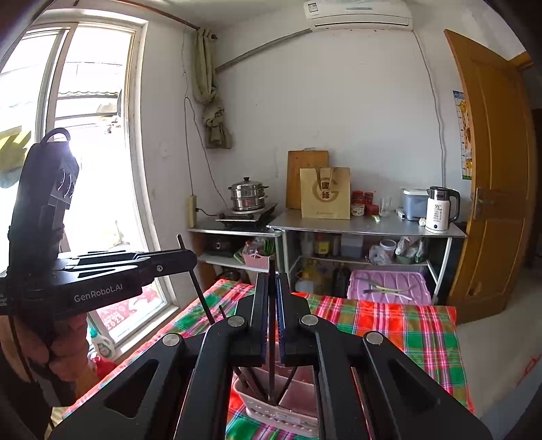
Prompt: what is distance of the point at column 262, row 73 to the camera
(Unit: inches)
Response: 53.9 in

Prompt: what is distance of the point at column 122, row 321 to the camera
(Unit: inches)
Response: 47.1 in

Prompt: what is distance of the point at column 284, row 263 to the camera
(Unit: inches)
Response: 51.3 in

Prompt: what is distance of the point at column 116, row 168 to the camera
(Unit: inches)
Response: 83.9 in

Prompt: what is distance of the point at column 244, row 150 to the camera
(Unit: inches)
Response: 64.8 in

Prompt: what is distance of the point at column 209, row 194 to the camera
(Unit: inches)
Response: 65.2 in

